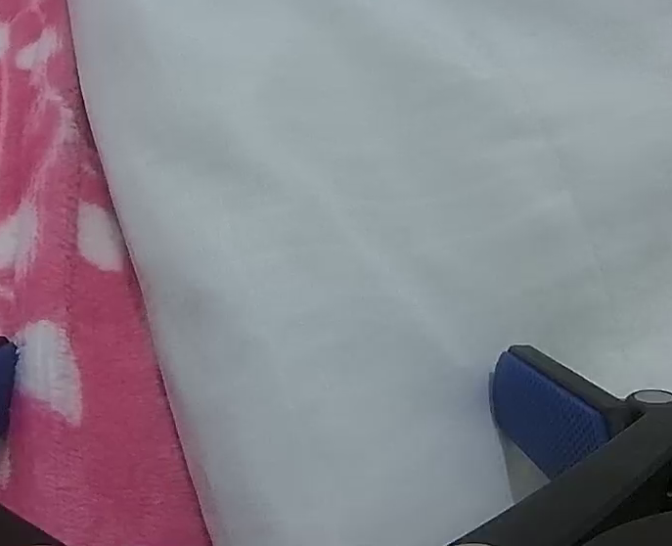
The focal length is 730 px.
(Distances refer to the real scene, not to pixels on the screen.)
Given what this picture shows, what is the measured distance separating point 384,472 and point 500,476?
0.022 m

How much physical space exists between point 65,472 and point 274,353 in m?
0.047

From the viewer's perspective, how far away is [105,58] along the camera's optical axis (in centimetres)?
15.3

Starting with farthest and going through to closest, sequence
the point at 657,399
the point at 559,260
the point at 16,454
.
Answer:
the point at 559,260 > the point at 16,454 > the point at 657,399

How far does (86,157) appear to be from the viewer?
0.162 metres

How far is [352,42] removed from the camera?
0.160 meters

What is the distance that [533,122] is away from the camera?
163 mm

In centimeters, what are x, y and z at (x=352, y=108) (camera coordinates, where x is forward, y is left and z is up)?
(15.3, -0.4, 3.5)

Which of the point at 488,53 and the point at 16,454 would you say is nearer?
the point at 16,454

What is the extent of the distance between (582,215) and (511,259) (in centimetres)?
2.2

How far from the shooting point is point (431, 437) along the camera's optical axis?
129mm

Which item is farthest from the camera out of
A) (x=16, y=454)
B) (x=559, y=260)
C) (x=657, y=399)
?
(x=559, y=260)

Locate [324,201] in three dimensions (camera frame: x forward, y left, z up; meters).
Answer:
(0.140, 0.002, 0.014)

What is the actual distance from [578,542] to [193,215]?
0.303 feet

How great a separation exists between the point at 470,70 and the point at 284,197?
0.060 metres

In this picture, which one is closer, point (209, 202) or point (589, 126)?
point (209, 202)

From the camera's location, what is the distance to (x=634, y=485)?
0.078m

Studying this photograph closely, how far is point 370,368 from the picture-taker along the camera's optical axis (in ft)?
0.427

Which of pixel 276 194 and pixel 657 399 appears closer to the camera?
pixel 657 399

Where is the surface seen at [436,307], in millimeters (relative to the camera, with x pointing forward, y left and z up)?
(139, -19, -7)

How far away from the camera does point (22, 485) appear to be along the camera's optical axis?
0.413 ft

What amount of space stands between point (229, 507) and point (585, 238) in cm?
9.2

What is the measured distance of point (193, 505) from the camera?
13.2cm
